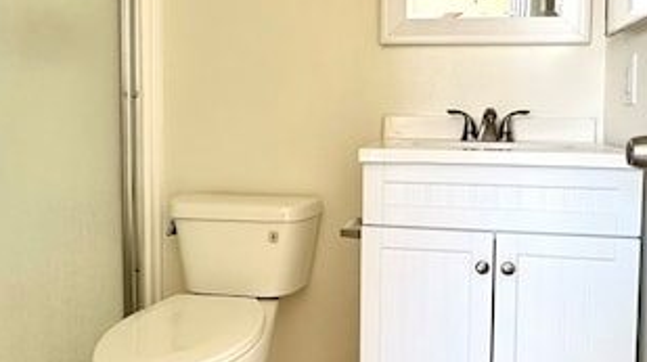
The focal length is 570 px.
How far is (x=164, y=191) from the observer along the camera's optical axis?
1858 millimetres

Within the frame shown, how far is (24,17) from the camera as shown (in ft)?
4.65

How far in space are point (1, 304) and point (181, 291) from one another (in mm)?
561

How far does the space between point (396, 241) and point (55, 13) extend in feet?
3.52

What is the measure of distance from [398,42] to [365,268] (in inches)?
27.8

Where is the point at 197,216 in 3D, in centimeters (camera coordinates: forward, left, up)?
(161, 34, -9)

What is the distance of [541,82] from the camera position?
1.56m

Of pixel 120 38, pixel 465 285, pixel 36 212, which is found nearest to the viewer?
pixel 465 285

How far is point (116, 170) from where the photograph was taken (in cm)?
179

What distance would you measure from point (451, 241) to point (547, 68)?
0.67m

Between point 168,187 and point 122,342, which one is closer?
point 122,342

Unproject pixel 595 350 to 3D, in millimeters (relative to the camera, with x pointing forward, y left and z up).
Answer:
(1176, -574, -353)

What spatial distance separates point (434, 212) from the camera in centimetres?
123

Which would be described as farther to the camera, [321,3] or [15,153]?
[321,3]

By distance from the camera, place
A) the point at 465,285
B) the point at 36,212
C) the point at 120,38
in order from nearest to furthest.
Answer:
the point at 465,285 < the point at 36,212 < the point at 120,38

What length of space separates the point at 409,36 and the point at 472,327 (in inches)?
32.9

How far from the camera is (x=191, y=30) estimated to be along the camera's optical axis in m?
1.78

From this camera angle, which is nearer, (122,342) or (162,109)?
(122,342)

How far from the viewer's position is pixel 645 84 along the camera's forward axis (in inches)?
46.6

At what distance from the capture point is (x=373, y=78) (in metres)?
1.67

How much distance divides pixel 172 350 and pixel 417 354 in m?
0.52

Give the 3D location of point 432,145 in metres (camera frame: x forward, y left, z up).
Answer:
(1.49, -0.29, 0.10)

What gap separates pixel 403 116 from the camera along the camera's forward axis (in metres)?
1.65
